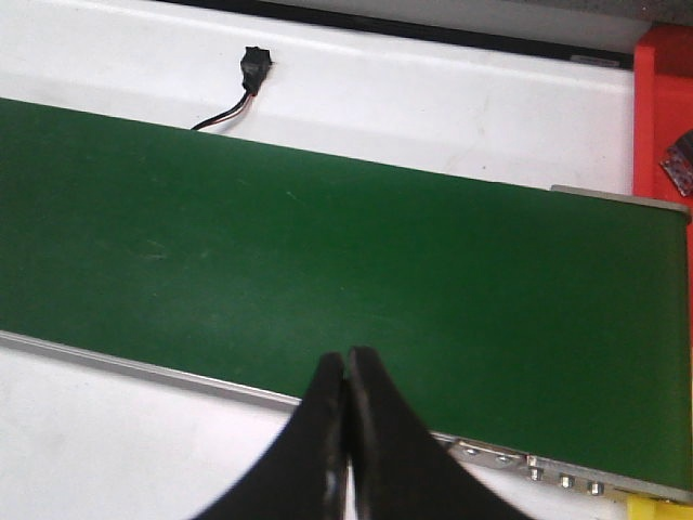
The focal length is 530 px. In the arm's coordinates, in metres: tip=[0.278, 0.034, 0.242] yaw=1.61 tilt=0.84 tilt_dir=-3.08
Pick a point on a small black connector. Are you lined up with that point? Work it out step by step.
Small black connector: pixel (256, 64)
Going straight down, the gripper lands at: (366, 469)
Error right in the picture ≈ -0.080 m
Error up in the picture ≈ 0.312 m
Picture right, in the arm's axes = (cos(yaw), sin(yaw)) = (cos(1.61), sin(1.61)) = (-0.039, 0.999)
Picture up, in the arm's axes = (-sin(yaw), cos(yaw)) = (-0.999, -0.039)
Move = error right × picture right + error up × picture up = -0.080 × (-0.039, 0.999) + 0.312 × (-0.999, -0.039) = (-0.309, -0.092) m
Target = tip + move = (0.278, 0.034) + (-0.309, -0.092) = (-0.031, -0.058) m
Distance to move = √((-0.309)² + (-0.092)²) = 0.322 m
Lined up (within 0.02 m)? 0.322 ≥ 0.02, so no
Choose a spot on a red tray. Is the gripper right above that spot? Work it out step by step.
Red tray: pixel (665, 49)
Going straight down, the gripper lands at: (366, 469)
Error right in the picture ≈ 0.236 m
Error up in the picture ≈ 0.293 m
Picture right, in the arm's axes = (cos(yaw), sin(yaw)) = (cos(1.61), sin(1.61)) = (-0.039, 0.999)
Picture up, in the arm's axes = (-sin(yaw), cos(yaw)) = (-0.999, -0.039)
Move = error right × picture right + error up × picture up = 0.236 × (-0.039, 0.999) + 0.293 × (-0.999, -0.039) = (-0.302, 0.224) m
Target = tip + move = (0.278, 0.034) + (-0.302, 0.224) = (-0.024, 0.258) m
Distance to move = √((-0.302)² + 0.224²) = 0.376 m
Lined up (within 0.02 m)? 0.376 ≥ 0.02, so no
